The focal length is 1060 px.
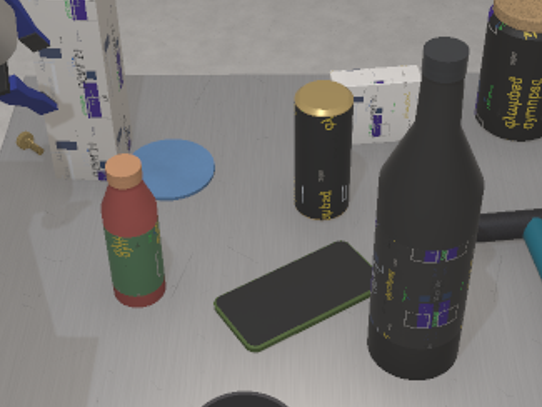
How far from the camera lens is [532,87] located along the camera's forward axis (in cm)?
106.2

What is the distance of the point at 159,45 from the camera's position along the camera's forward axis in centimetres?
293.6

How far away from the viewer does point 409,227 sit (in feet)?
2.55

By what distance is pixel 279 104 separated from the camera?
1.17m

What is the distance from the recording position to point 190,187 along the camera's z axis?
3.485 ft

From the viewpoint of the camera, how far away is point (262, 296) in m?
0.95

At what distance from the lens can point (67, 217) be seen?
1038 mm

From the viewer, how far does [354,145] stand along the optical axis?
3.654 ft

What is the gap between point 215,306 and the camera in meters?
0.94
